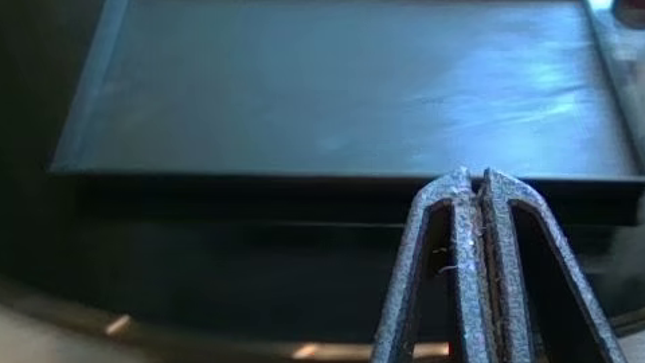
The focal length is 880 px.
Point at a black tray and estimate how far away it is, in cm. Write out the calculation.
Position in the image: (296, 84)
Endpoints: (78, 86), (630, 101)
Size in pixels = √((630 - 78)² + (101 - 86)²) = 552 px
Actual size ≈ 37.0 cm
Depth = focal length · actual size / size in pixels = 880 · 37.0 / 552 = 59.0 cm
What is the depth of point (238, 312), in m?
0.457
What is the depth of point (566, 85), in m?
0.602
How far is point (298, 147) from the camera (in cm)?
54.9
